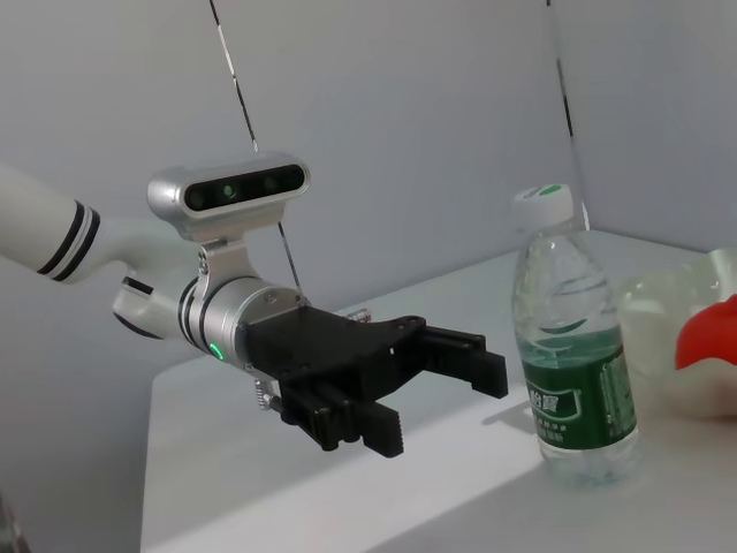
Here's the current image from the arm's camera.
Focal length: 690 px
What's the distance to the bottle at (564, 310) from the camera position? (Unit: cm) Approximately 39.1 cm.
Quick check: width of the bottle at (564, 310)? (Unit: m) 0.056 m
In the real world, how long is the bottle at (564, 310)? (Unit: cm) I'd put the bottle at (564, 310) at 18.4 cm.
